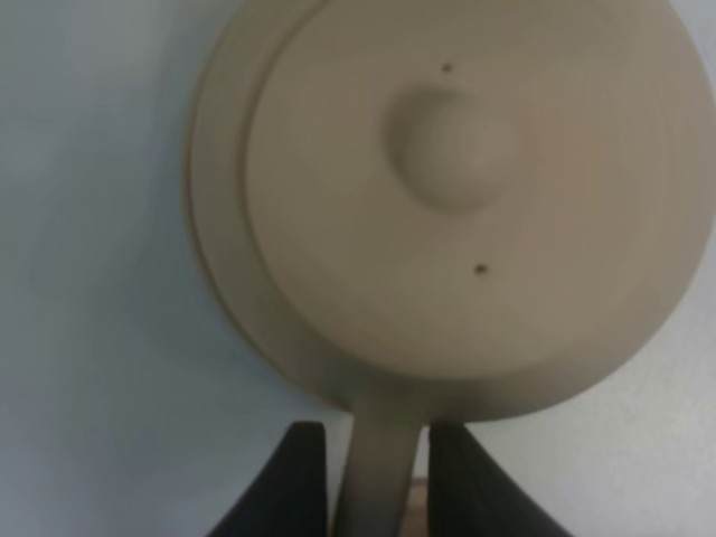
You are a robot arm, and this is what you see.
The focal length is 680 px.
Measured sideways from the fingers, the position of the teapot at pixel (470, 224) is 1.9cm right.
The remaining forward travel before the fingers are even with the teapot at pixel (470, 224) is 3.1cm.
